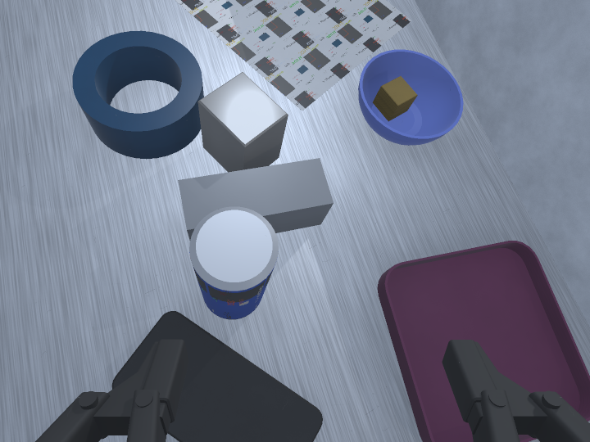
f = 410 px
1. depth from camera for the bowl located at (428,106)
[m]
0.458 metres
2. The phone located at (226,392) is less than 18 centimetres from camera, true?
nope
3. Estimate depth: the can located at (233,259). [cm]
23.7 centimetres
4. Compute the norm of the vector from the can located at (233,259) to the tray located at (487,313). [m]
0.275 metres
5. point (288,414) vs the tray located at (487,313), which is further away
the tray located at (487,313)
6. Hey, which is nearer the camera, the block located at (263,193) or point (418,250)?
the block located at (263,193)
